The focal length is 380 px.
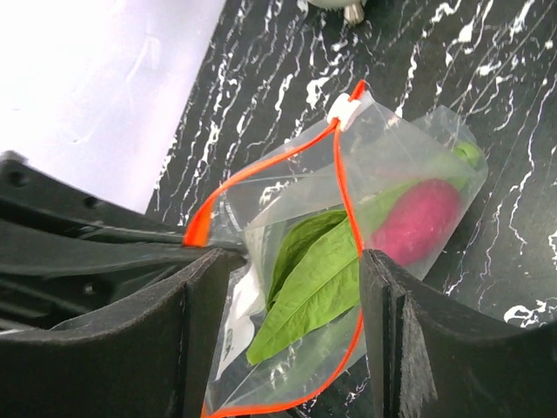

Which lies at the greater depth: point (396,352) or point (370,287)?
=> Looks like point (370,287).
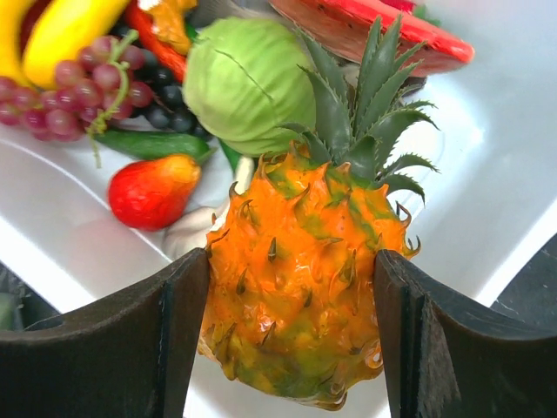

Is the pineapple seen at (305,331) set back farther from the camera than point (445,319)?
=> yes
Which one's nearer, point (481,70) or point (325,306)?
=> It's point (325,306).
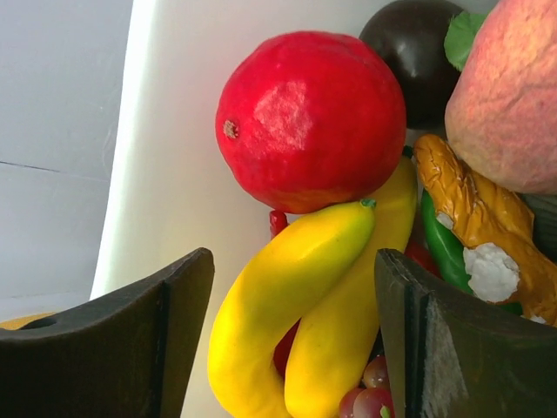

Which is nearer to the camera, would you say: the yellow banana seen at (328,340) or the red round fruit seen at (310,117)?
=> The red round fruit sits closer.
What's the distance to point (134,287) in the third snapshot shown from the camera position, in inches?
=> It's about 4.1 inches away.
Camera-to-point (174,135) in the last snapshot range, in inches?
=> Roughly 6.4 inches from the viewpoint.
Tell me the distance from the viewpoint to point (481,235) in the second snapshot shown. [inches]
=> The depth is 8.5 inches.
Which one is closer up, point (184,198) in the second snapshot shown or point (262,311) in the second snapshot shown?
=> Point (262,311) in the second snapshot shown, I think.
